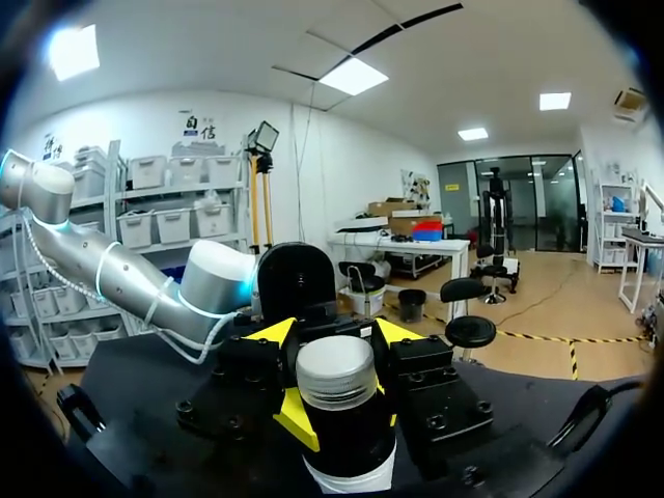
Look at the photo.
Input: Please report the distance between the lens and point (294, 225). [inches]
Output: 93.0 inches
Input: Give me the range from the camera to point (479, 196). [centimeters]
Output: 405.5 centimeters
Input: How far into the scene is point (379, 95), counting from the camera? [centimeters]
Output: 229.8 centimeters
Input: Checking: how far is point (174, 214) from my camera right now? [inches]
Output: 48.5 inches
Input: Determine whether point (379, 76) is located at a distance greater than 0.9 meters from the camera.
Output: yes
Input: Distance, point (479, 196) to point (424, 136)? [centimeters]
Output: 188.5 centimeters
